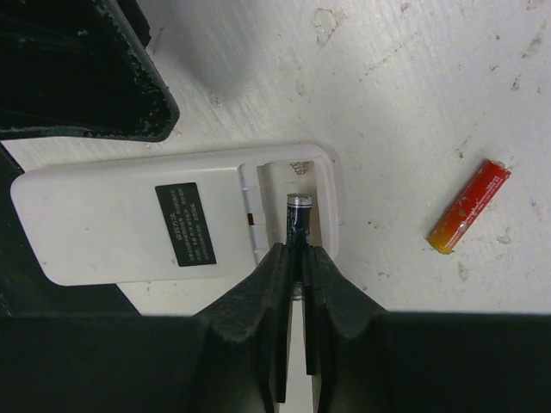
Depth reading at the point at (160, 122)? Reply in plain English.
The distance from the camera to the point at (160, 122) comes out to 10.5 cm.

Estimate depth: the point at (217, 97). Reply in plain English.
The point at (217, 97) lies at roughly 15.0 cm from the camera.

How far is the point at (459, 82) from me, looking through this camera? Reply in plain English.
The depth of the point at (459, 82) is 13.5 cm.

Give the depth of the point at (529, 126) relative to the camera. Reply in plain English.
The z-distance from the camera to the point at (529, 126) is 13.7 cm.

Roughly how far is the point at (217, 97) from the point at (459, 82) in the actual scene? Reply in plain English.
The real-world distance between the point at (217, 97) and the point at (459, 82) is approximately 9.3 cm.

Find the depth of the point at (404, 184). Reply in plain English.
The depth of the point at (404, 184) is 15.3 cm.

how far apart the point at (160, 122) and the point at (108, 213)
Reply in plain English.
The straight-line distance between the point at (160, 122) and the point at (108, 213) is 6.8 cm.

